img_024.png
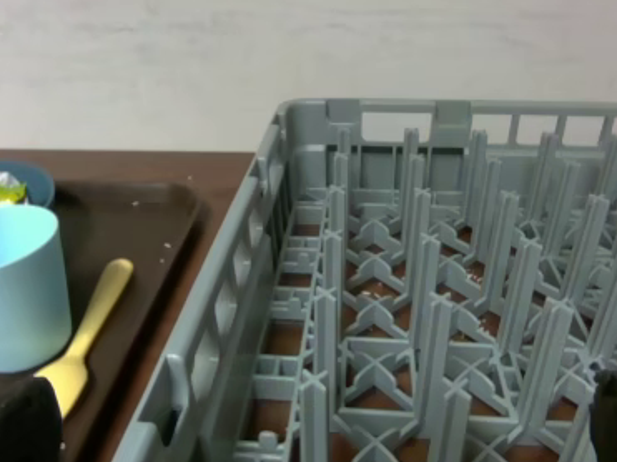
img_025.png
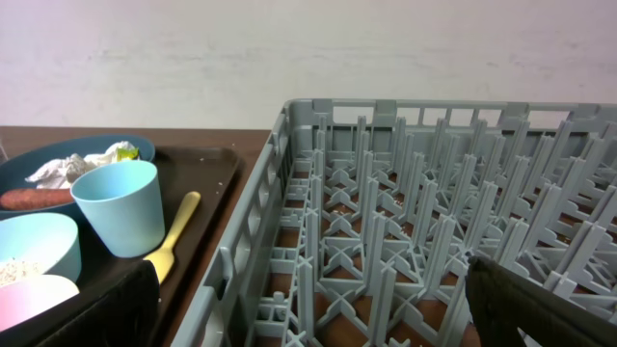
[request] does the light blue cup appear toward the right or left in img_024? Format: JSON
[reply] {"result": "left"}
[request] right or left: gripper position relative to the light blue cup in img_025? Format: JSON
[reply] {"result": "right"}
